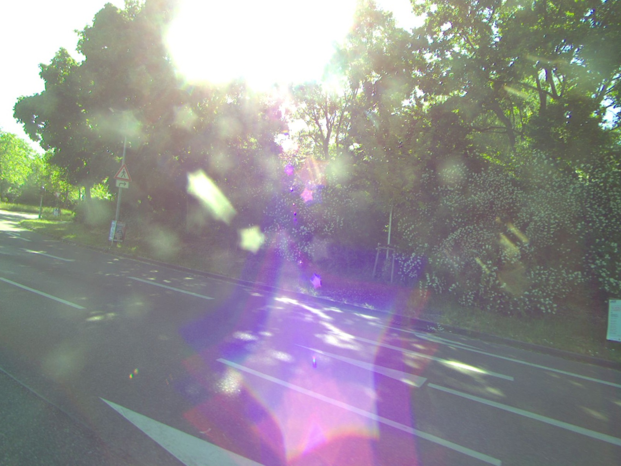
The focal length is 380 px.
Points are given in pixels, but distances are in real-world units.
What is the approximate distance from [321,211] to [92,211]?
17.5m

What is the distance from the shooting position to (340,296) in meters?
11.0

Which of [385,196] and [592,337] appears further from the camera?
[385,196]

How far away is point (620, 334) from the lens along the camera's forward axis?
326 inches

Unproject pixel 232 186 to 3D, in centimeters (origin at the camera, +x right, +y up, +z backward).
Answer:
(-470, 270, -2286)

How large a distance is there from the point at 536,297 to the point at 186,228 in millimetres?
14685

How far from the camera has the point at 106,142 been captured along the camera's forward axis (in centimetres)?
1920

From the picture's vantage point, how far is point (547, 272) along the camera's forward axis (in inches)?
441

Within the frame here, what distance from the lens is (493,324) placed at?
9.52 metres

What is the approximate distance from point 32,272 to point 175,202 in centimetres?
1797

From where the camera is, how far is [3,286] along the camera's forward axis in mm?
6785

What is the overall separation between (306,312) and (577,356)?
218 inches

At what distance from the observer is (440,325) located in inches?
358

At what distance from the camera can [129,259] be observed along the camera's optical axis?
15.0 metres

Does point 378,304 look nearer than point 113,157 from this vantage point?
Yes

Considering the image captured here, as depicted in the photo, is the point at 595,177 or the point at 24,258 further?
the point at 595,177

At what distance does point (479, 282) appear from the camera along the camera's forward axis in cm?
1214

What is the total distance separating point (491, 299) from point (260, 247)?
10.0m

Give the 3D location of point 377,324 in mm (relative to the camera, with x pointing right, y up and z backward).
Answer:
(1537, -2012, -8792)

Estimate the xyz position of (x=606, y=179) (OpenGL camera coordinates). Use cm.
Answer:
(883, 154, -1185)

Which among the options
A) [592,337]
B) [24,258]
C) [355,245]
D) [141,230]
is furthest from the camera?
[141,230]

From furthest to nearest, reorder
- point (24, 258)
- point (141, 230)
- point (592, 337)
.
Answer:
1. point (141, 230)
2. point (24, 258)
3. point (592, 337)

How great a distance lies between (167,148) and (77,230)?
12006 millimetres
